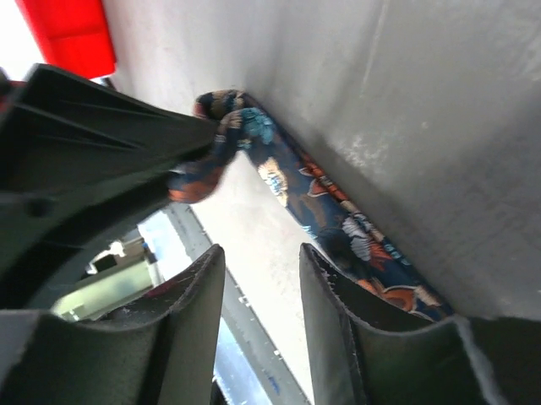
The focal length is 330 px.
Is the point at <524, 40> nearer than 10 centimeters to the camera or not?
yes

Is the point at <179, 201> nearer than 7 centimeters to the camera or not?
no

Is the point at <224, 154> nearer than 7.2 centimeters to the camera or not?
no

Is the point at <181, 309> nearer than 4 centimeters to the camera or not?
no

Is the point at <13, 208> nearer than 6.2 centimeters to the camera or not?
no

